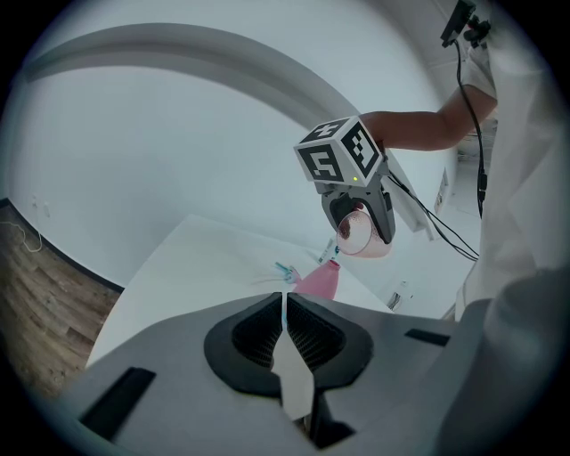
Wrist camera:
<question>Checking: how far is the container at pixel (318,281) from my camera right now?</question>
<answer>Along the camera's viewing axis, the container at pixel (318,281) is 0.230 meters out.</answer>
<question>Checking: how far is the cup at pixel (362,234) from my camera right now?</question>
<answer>Along the camera's viewing axis, the cup at pixel (362,234) is 0.210 meters out.</answer>
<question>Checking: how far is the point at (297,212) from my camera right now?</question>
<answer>Along the camera's viewing axis, the point at (297,212) is 0.691 meters out.</answer>
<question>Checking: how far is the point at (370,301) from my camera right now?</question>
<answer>Along the camera's viewing axis, the point at (370,301) is 0.454 meters out.</answer>
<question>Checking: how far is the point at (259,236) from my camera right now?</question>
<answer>Along the camera's viewing axis, the point at (259,236) is 0.597 meters out.</answer>
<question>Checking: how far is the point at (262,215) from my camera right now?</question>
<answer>Along the camera's viewing axis, the point at (262,215) is 0.636 meters out.</answer>
